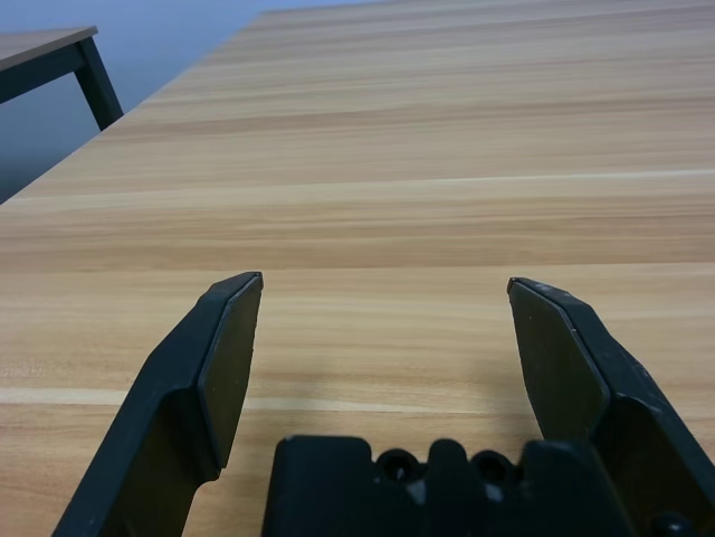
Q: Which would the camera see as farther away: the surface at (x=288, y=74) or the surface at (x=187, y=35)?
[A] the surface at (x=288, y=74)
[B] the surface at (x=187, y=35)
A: B
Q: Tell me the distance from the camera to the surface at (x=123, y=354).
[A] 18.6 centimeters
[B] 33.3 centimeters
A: A
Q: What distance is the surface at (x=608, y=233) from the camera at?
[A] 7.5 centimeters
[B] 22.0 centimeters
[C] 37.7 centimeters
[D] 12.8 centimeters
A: B
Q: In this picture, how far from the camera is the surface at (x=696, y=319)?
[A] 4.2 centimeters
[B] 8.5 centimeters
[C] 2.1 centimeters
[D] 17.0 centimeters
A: D
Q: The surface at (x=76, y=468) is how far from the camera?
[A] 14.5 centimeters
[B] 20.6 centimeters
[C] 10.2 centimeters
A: A
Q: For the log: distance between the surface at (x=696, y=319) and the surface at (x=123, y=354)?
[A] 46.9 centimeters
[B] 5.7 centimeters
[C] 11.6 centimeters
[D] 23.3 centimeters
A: D
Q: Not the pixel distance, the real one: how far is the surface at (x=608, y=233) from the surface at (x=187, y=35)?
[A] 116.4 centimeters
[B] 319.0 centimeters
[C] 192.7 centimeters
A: A
